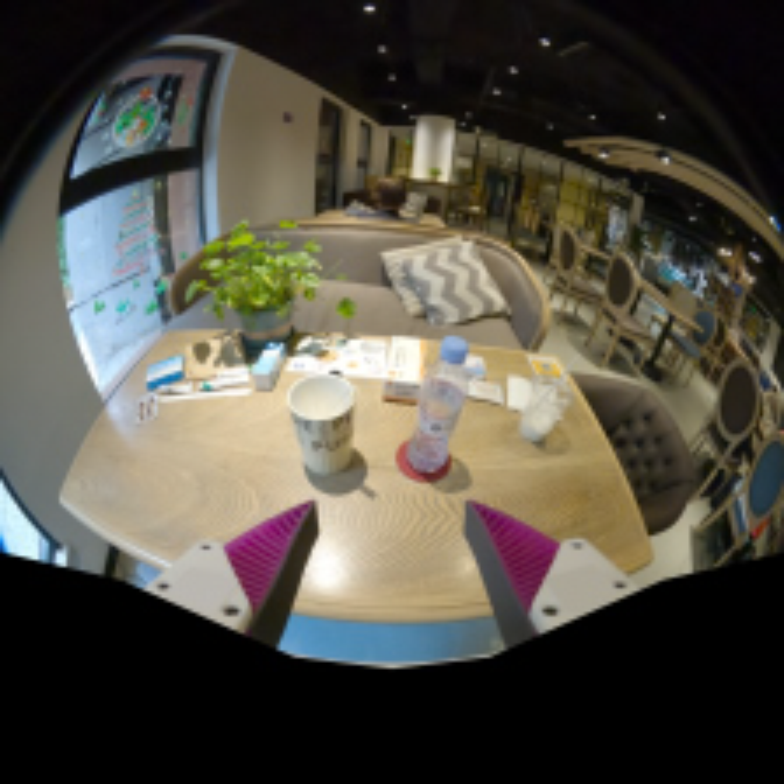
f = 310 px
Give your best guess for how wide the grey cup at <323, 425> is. 72 millimetres
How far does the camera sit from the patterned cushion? 1301 millimetres
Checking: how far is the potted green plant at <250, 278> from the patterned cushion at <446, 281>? 951 millimetres
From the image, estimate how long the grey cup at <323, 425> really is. 144 millimetres
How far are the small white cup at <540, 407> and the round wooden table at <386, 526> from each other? 327 millimetres
